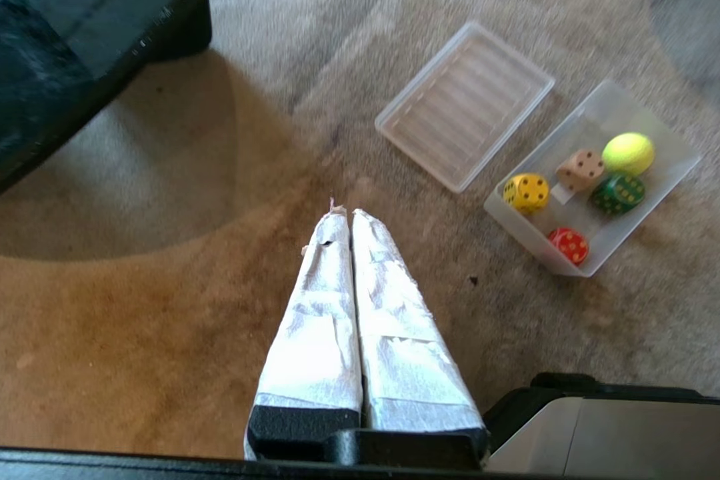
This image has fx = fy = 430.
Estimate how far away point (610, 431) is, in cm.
40.7
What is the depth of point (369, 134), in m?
0.728
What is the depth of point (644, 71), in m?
0.751
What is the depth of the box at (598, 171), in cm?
64.3
